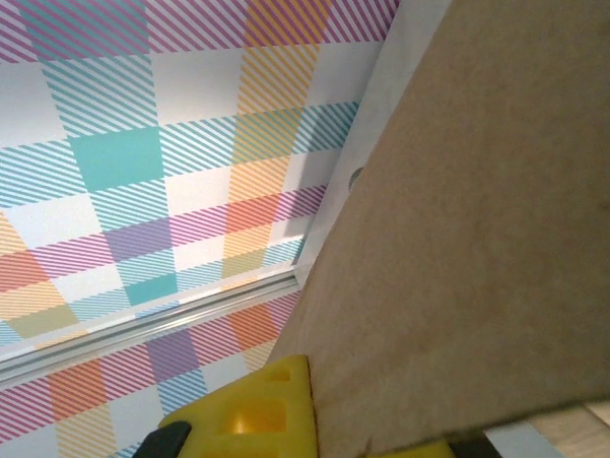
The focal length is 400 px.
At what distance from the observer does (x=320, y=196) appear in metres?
0.697

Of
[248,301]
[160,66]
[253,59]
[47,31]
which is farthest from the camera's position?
[248,301]

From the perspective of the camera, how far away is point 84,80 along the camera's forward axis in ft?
1.150

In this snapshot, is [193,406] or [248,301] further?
[248,301]

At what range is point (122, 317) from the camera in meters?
0.770

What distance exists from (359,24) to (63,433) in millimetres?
802

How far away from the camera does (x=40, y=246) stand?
507 millimetres

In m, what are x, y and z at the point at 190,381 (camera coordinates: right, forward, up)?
(-0.227, 0.789, -0.301)

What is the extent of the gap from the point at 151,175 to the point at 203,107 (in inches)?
4.54

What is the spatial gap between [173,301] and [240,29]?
22.97 inches

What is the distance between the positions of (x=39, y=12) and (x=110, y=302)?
521 mm

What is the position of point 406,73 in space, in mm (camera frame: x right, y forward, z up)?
(110, 428, 168)

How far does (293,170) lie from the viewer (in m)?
0.598

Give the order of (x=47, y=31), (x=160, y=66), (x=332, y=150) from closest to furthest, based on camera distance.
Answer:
(x=47, y=31) → (x=160, y=66) → (x=332, y=150)

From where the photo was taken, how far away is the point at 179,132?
447 millimetres

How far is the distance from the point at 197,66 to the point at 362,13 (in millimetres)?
179

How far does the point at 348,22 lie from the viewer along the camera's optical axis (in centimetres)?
41.3

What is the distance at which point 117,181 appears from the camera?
0.469 meters

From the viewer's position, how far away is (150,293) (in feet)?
2.426

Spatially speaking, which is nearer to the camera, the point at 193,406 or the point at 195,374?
the point at 193,406

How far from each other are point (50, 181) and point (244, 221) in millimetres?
297

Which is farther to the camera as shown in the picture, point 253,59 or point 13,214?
point 13,214

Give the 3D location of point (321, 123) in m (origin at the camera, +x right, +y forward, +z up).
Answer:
(0.022, 0.532, 0.141)
